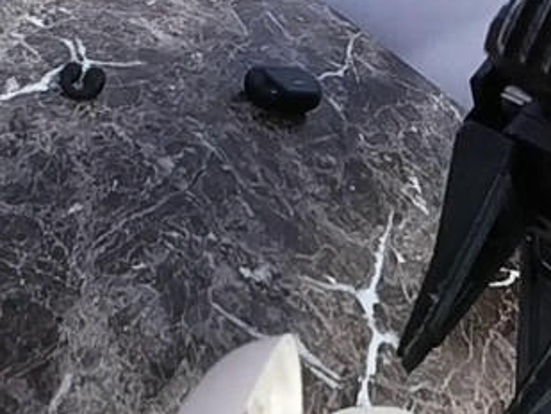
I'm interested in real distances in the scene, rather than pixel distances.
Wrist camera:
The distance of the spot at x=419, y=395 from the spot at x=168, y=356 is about 13.5 centimeters.
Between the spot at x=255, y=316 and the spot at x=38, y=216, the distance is 10.9 centimeters.
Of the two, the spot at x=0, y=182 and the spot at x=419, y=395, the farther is the spot at x=419, y=395.
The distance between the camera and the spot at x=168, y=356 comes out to 24.2 centimeters.
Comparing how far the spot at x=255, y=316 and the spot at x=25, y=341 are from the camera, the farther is the spot at x=255, y=316.
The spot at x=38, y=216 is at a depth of 25.7 centimeters.
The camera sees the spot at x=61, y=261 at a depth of 24.7 centimeters.
